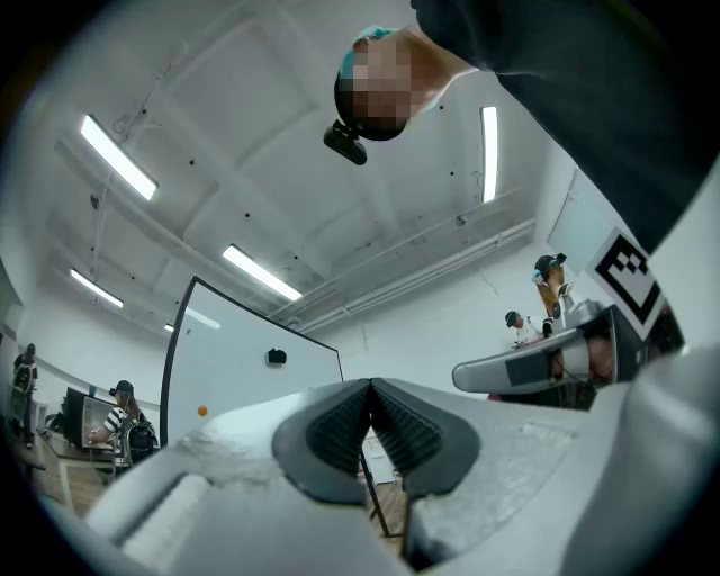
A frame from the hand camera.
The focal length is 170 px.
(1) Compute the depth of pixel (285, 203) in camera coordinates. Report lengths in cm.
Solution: Around 214.3 cm.
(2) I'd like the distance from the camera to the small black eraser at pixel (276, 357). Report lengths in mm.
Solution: Close to 736 mm.
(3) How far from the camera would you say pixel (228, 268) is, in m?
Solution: The depth is 2.594 m.
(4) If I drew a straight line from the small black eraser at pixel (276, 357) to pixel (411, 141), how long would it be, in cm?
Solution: Estimated: 280.4 cm.
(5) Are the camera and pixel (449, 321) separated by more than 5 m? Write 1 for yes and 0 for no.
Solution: 0
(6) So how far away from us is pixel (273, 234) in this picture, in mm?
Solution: Depth: 2441 mm.
